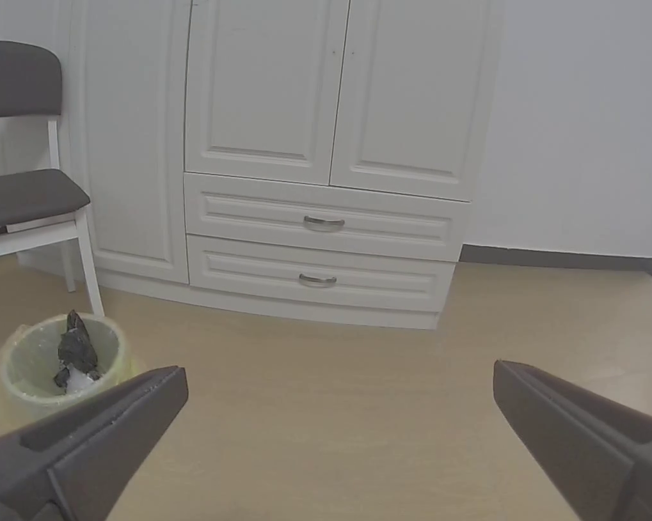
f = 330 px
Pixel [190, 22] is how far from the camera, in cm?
Around 66.2 cm

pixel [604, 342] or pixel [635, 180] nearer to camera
Pixel [604, 342]

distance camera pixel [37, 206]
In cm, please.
Around 53.8 cm

